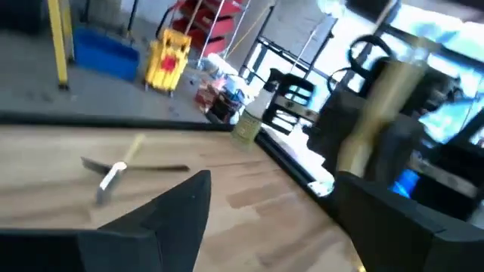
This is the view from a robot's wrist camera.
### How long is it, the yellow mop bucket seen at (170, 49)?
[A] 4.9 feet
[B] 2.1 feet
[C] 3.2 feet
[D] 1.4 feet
[B] 2.1 feet

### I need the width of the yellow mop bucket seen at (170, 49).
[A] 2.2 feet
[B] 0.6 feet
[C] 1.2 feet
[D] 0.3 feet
[C] 1.2 feet

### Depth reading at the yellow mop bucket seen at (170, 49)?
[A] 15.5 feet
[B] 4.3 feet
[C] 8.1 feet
[C] 8.1 feet

